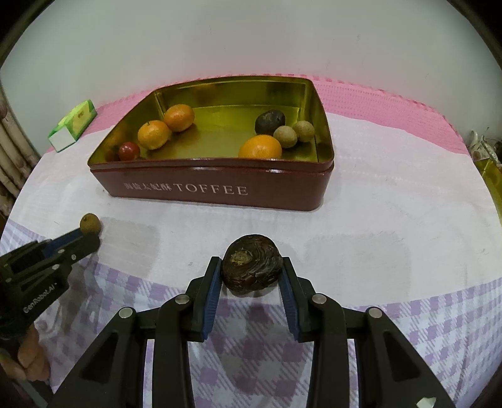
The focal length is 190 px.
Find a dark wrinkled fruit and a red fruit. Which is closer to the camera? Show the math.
Dark wrinkled fruit: pixel (251, 267), depth ≈ 10.4 cm
Red fruit: pixel (129, 150), depth ≈ 19.1 cm
Comparison: 10.4 < 19.1
Closer: dark wrinkled fruit
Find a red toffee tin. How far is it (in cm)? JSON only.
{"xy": [220, 195], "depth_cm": 15.1}
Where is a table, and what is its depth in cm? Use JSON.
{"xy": [377, 226], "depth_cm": 14.0}
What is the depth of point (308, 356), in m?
0.096
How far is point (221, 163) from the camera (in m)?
0.124
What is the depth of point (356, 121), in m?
0.224
